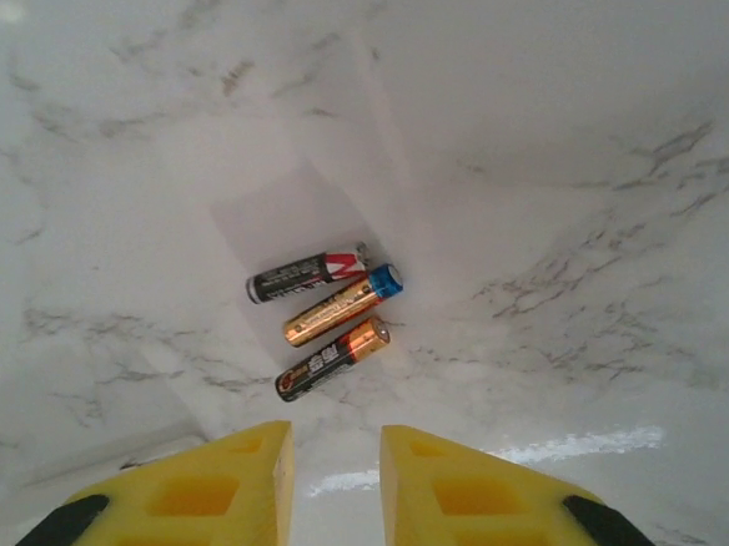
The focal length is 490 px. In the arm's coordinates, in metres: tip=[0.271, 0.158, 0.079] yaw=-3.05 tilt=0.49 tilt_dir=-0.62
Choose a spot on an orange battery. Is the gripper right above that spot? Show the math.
Orange battery: pixel (335, 357)
Going straight down, the gripper lands at: (418, 348)
Offset right in the image ≈ -0.024 m
Offset up in the image ≈ -0.003 m
Image right, in the arm's axes = (cos(yaw), sin(yaw)) = (cos(-3.05), sin(-3.05)) = (-0.996, -0.091)
Image up, in the arm's axes = (-sin(yaw), cos(yaw)) = (0.091, -0.996)
Move = offset right * image right + offset up * image up = -0.024 * (-0.996, -0.091) + (-0.003) * (0.091, -0.996) = (0.024, 0.005) m
Target = tip + move = (0.271, 0.158) + (0.024, 0.005) = (0.295, 0.163) m
Distance to move = sqrt(0.024^2 + 0.005^2) = 0.025 m
Lined up (within 0.02 m)? 0.025 >= 0.02, so no
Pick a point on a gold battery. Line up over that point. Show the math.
Gold battery: pixel (343, 303)
Going straight down, the gripper lands at: (418, 348)
Offset right in the image ≈ -0.022 m
Offset up in the image ≈ 0.015 m
Image right, in the arm's axes = (cos(yaw), sin(yaw)) = (cos(-3.05), sin(-3.05)) = (-0.996, -0.091)
Image up, in the arm's axes = (-sin(yaw), cos(yaw)) = (0.091, -0.996)
Move = offset right * image right + offset up * image up = -0.022 * (-0.996, -0.091) + 0.015 * (0.091, -0.996) = (0.023, -0.013) m
Target = tip + move = (0.271, 0.158) + (0.023, -0.013) = (0.294, 0.145) m
Distance to move = sqrt(0.023^2 + (-0.013)^2) = 0.026 m
Lined up before the move (within 0.02 m)? 0.026 >= 0.02, so no
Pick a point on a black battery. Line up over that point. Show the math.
Black battery: pixel (306, 277)
Going straight down, the gripper lands at: (418, 348)
Offset right in the image ≈ -0.034 m
Offset up in the image ≈ 0.022 m
Image right, in the arm's axes = (cos(yaw), sin(yaw)) = (cos(-3.05), sin(-3.05)) = (-0.996, -0.091)
Image up, in the arm's axes = (-sin(yaw), cos(yaw)) = (0.091, -0.996)
Move = offset right * image right + offset up * image up = -0.034 * (-0.996, -0.091) + 0.022 * (0.091, -0.996) = (0.036, -0.019) m
Target = tip + move = (0.271, 0.158) + (0.036, -0.019) = (0.307, 0.139) m
Distance to move = sqrt(0.036^2 + (-0.019)^2) = 0.041 m
Lined up before the move (within 0.02 m)? 0.041 >= 0.02, so no
